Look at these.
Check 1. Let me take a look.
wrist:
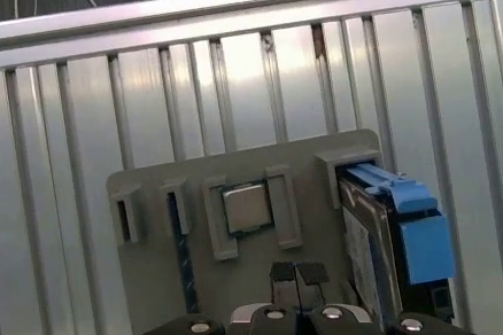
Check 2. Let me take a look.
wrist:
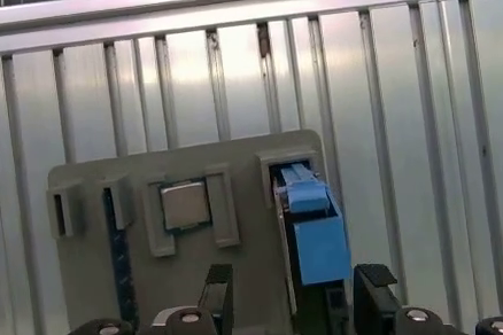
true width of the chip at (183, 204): 31mm.
